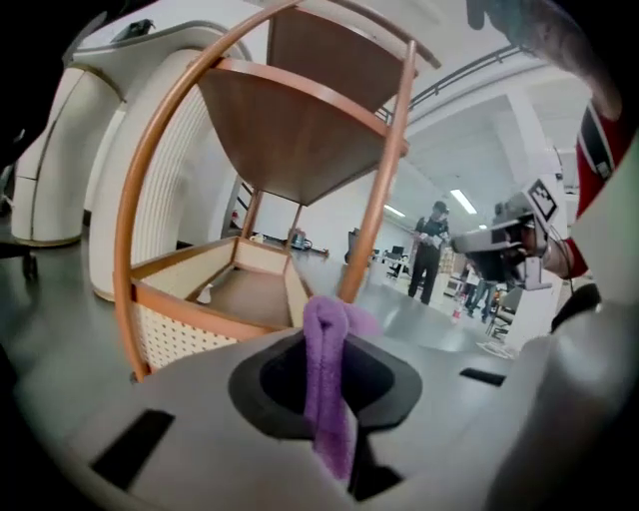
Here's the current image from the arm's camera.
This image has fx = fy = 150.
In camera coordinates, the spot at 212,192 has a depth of 59.3 cm.
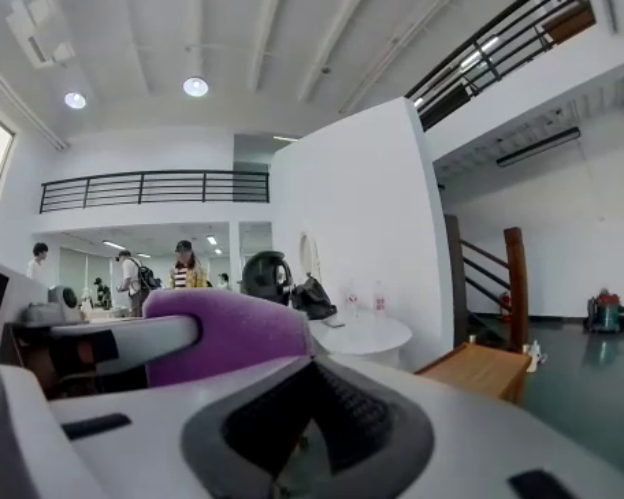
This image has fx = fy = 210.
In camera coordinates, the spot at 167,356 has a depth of 11.4 cm.
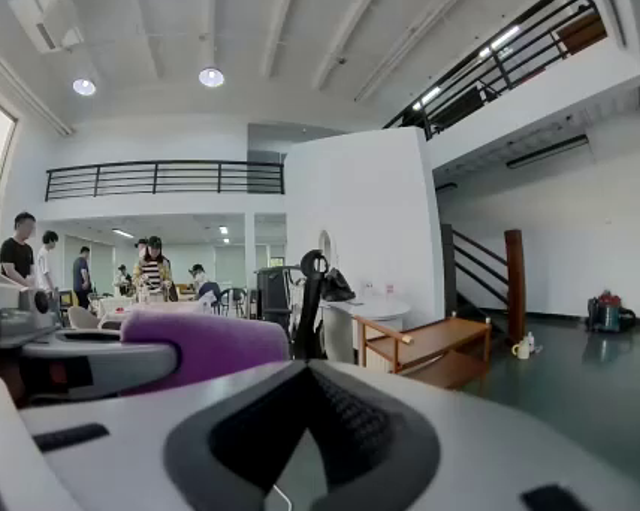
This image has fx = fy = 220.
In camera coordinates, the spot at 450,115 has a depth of 264.5 cm.
